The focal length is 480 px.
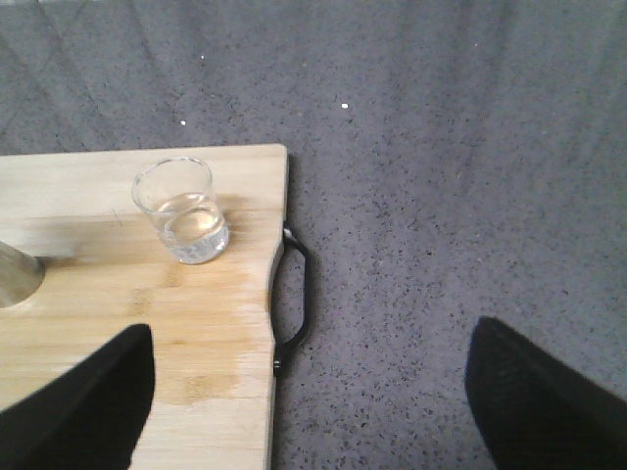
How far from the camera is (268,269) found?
12.59 inches

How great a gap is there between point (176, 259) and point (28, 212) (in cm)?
13.2

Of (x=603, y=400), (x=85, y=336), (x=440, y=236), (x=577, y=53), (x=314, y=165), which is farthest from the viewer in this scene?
(x=577, y=53)

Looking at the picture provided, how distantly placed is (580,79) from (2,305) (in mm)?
504

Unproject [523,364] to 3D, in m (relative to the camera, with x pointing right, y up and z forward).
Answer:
(0.039, -0.026, 0.090)

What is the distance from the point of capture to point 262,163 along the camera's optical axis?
38.4cm

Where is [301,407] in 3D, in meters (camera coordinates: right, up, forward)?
(-0.009, -0.106, 0.279)

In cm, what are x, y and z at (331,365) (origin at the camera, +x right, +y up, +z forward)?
(0.9, -8.6, 29.4)

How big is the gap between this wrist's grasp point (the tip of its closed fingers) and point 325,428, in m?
0.174

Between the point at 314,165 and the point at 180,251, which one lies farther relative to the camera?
the point at 314,165

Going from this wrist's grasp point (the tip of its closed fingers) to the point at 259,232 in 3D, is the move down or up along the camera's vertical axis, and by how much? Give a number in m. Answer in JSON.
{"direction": "up", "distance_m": 0.026}

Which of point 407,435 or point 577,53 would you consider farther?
point 577,53

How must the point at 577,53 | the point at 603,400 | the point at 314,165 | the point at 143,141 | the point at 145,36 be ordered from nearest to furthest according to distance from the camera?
the point at 603,400 < the point at 314,165 < the point at 143,141 < the point at 577,53 < the point at 145,36

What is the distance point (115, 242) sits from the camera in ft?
1.131

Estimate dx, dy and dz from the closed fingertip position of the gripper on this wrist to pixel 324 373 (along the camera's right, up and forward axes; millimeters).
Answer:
(4, -58, 173)

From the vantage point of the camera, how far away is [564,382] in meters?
0.084

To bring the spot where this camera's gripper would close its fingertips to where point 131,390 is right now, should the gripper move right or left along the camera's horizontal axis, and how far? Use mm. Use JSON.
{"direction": "left", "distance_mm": 38}

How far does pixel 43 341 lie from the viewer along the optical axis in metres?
0.299

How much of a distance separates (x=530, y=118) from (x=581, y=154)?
0.054 metres

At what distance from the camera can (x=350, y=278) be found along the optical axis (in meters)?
0.332

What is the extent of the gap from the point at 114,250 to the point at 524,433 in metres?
0.310

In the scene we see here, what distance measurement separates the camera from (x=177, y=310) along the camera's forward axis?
1.002 feet

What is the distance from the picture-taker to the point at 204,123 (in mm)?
447

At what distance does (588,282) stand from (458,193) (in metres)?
0.108

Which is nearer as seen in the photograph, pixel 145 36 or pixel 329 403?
pixel 329 403

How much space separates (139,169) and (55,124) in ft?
0.457

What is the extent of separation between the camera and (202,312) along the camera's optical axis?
30.3cm
